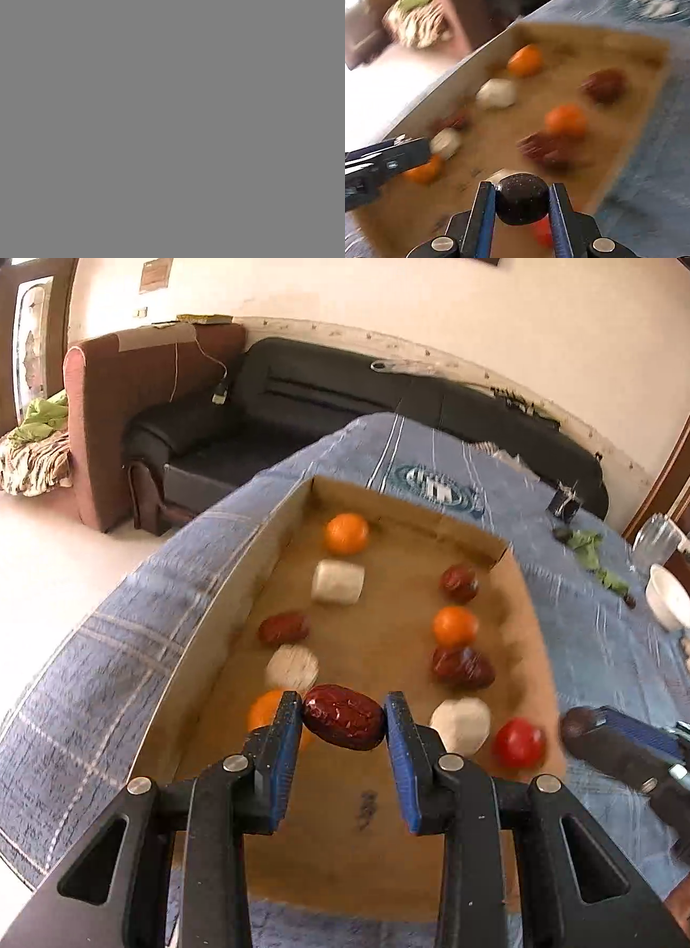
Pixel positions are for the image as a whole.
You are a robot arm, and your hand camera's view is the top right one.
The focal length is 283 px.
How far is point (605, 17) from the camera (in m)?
0.380
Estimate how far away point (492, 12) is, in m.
1.542
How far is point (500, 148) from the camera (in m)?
0.255
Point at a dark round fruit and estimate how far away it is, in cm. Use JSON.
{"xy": [524, 199], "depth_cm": 11.3}
